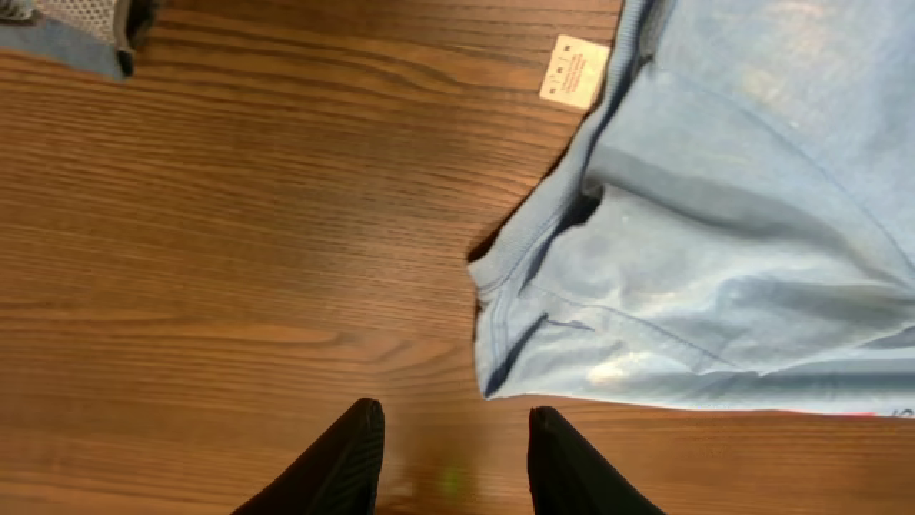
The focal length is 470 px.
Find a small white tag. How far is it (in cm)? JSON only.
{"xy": [576, 70], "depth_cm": 19.6}
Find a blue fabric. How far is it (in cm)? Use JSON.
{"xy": [694, 273], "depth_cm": 25.0}
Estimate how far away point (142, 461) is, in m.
0.343
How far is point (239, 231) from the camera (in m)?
0.238
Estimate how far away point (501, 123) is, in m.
0.208
